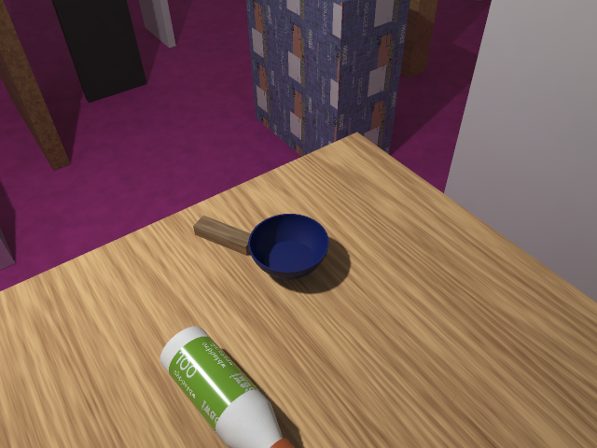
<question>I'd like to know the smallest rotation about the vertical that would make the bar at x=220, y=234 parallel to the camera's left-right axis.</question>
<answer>roughly 28°</answer>
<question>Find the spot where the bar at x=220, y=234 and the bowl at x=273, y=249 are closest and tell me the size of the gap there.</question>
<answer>roughly 1 centimetre</answer>
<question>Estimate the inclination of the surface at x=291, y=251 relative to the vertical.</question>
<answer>roughly 90°</answer>
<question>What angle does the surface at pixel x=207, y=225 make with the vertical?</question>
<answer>roughly 89°</answer>
